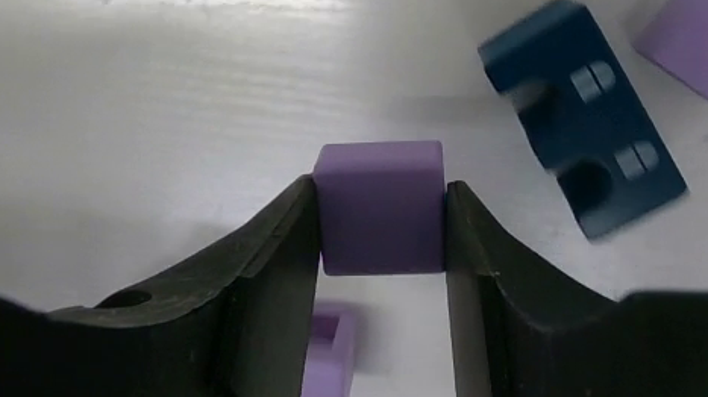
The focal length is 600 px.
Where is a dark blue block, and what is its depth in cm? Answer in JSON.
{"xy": [582, 118], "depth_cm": 15.2}
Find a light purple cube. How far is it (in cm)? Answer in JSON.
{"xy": [381, 212], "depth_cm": 13.9}
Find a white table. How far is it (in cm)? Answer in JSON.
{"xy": [137, 29], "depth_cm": 18.2}
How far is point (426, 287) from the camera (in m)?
0.203
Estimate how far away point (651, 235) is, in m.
0.193
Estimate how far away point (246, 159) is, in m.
0.193
